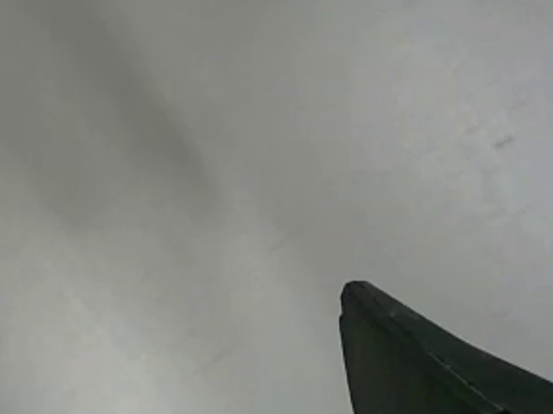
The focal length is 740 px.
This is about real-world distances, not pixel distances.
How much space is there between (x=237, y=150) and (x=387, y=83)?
0.149 ft

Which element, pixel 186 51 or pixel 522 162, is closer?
pixel 186 51

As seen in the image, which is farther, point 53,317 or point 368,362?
point 53,317

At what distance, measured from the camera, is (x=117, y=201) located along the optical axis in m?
0.21

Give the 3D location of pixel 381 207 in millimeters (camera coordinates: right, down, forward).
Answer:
(30, 0, 220)

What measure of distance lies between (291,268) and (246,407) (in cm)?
4.7

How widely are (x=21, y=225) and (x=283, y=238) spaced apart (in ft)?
0.25

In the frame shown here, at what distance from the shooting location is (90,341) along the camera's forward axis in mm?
220

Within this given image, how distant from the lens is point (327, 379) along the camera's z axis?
233 millimetres

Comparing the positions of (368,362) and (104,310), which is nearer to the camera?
(368,362)

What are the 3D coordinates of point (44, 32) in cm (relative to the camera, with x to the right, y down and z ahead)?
(-6.3, -4.7, 19.5)

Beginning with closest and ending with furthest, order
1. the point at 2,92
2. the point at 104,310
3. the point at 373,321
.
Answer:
the point at 373,321 → the point at 2,92 → the point at 104,310

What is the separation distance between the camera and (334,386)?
0.767ft

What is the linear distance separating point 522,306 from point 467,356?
0.446 ft

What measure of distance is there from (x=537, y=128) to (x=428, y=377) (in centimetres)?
13.7

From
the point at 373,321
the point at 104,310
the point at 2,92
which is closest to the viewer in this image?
the point at 373,321

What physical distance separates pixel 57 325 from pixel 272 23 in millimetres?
108

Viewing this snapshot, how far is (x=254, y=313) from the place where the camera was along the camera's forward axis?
8.82 inches

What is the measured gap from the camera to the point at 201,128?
0.680 ft

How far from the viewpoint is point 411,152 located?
0.22m

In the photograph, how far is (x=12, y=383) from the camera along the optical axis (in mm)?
220

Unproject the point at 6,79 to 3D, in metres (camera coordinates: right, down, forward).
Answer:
(-0.074, -0.035, 0.196)

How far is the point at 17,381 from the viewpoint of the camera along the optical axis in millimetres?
220
